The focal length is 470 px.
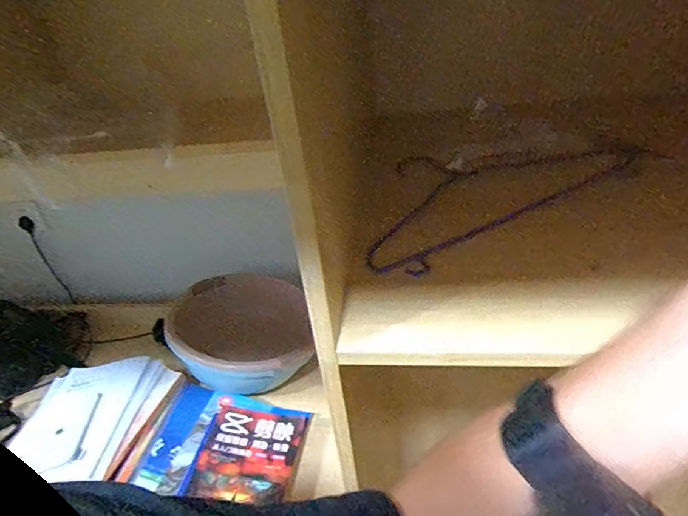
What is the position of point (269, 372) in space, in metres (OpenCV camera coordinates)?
(-0.143, 0.221, 0.904)

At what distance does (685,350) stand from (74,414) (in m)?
1.002

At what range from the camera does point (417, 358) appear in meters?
0.390

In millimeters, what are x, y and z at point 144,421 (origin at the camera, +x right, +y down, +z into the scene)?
(-374, 307, 876)

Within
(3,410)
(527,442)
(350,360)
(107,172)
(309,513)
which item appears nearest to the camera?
(527,442)

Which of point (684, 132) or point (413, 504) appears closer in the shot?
point (413, 504)

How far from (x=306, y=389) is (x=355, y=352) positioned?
625mm

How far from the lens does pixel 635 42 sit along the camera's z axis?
53.0 centimetres

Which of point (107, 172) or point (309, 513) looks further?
point (107, 172)

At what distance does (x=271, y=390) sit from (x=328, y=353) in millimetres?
628

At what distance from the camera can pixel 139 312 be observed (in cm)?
117.1

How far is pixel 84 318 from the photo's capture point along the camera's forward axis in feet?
3.950

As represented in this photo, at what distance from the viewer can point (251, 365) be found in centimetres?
88.5

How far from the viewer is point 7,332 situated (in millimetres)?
1154

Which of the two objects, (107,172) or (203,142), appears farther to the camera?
(107,172)

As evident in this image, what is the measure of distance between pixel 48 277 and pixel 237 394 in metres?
0.582

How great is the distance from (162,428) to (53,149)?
52.9 centimetres

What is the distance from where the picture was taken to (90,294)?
1.189m

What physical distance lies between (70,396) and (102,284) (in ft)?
1.113

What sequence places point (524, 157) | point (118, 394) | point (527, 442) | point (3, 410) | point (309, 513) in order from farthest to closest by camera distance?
point (3, 410) → point (118, 394) → point (524, 157) → point (309, 513) → point (527, 442)

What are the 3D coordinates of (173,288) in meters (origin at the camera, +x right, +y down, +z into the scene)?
(-0.433, 0.076, 1.183)

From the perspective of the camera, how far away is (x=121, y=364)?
3.106ft

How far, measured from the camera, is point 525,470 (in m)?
0.239
